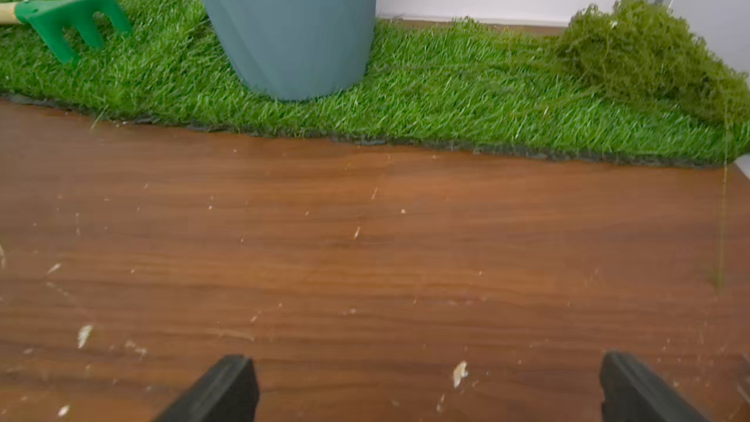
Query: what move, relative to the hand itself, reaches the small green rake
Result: The move that takes the tool tip to the small green rake, in its own frame, is 28.6 cm left, 4.2 cm up and 25.2 cm forward.
